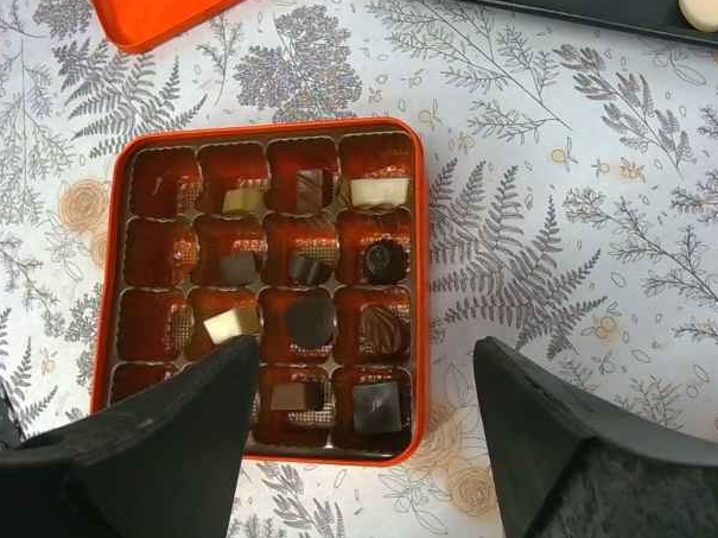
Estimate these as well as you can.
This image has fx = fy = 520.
(1) Between the ribbed brown chocolate near (382,329) and the cream-white rectangular chocolate near (235,323), which would max() with key set to pixel x return, the ribbed brown chocolate near (382,329) or the cream-white rectangular chocolate near (235,323)?
Solution: the ribbed brown chocolate
(2) Is the cream-white rectangular chocolate near (235,323)'s center x pixel coordinate greater than the ribbed brown chocolate near (382,329)'s?
Solution: no
